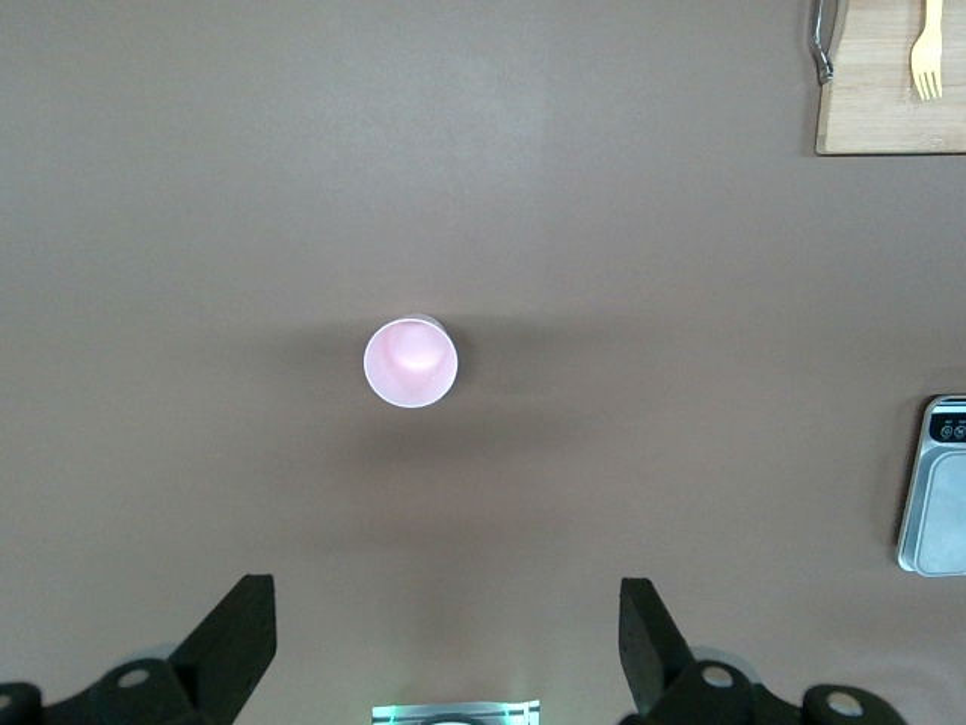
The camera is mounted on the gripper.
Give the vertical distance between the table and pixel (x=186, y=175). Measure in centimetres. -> It's 0.0 cm up.
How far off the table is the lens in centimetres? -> The camera is at 54.4 cm.
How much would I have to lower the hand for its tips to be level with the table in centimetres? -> The drop is 40.1 cm.
